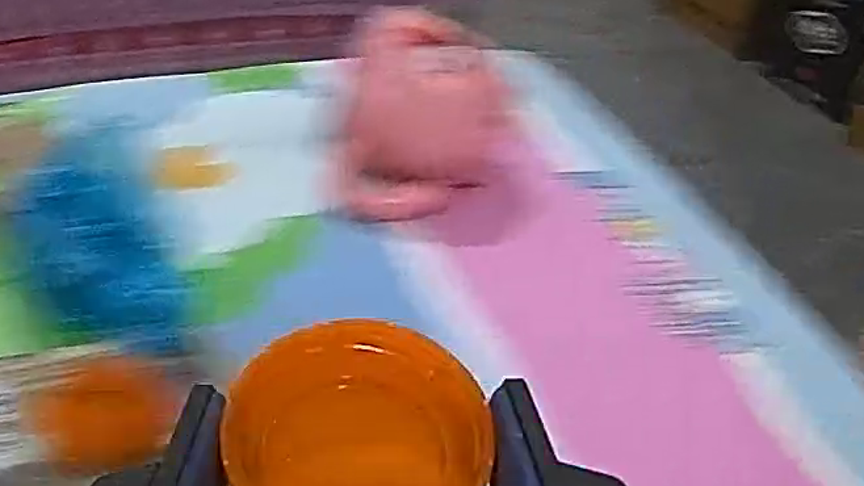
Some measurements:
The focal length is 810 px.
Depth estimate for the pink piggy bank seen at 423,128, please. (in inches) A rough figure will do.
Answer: 14 inches
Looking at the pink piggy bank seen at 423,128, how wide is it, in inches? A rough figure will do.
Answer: 3 inches
